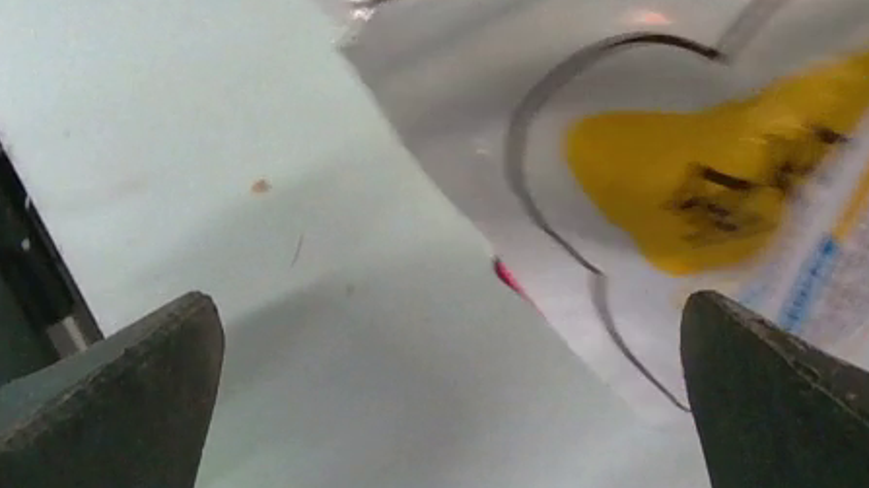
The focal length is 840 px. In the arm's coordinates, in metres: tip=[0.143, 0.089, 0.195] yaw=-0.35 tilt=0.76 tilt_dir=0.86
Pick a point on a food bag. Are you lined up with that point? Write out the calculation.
Food bag: at (743, 78)
Going straight down, the gripper lands at: (298, 166)
Offset right in the picture ≈ 0.044 m
Offset up in the picture ≈ 0.039 m
Picture right, in the arm's axes = (cos(yaw), sin(yaw)) = (cos(-0.35), sin(-0.35)) = (0.939, -0.343)
Picture up, in the arm's axes = (-sin(yaw), cos(yaw)) = (0.343, 0.939)
Move = offset right · picture right + offset up · picture up = 0.044 · (0.939, -0.343) + 0.039 · (0.343, 0.939) = (0.055, 0.022) m
Goal = tip + move = (0.143, 0.089) + (0.055, 0.022) = (0.198, 0.111) m
Length of the move = √(0.055² + 0.022²) = 0.059 m
Lined up (within 0.02 m)? 0.059 ≥ 0.02, so no
